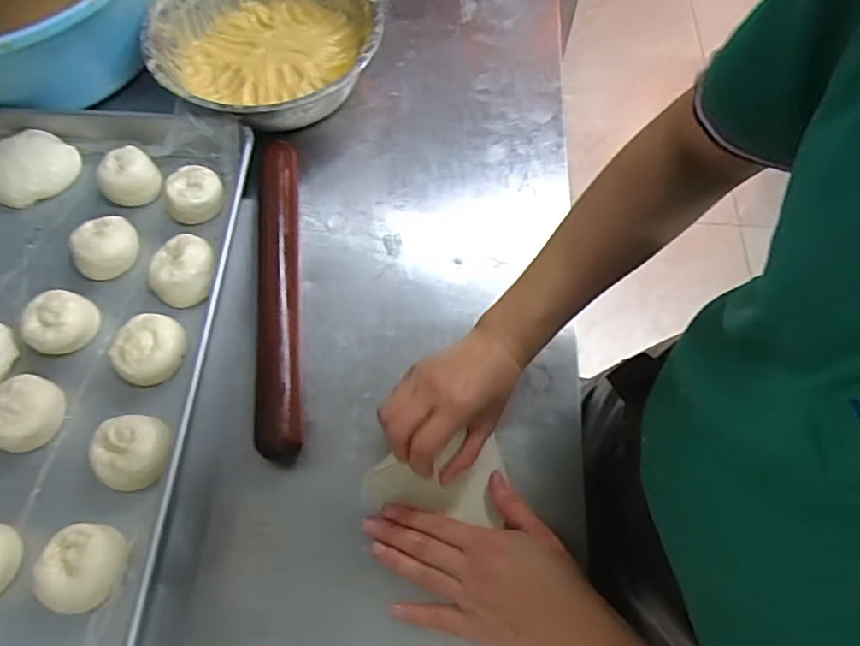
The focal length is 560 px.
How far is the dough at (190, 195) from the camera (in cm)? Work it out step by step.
Edges: (193, 165), (193, 226)
True span ~ 6.1 cm
Apparent span = 226 - 165 = 61 px
Depth = focal length * true span / apparent span = 560 * 6.1 / 61 = 56.0 cm
